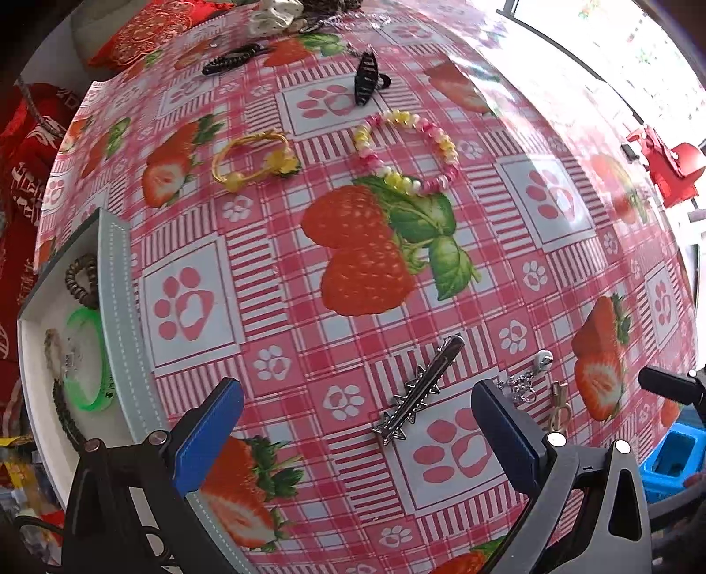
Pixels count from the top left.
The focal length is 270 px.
| distance from camera to the spot at pixel (313, 535) | 11.5 cm |
| the spot at pixel (175, 390) distance from viewpoint | 13.0 cm |
| camera depth of the spot at pixel (559, 183) | 14.8 cm |
| the spot at pixel (547, 281) depth estimate | 13.6 cm |
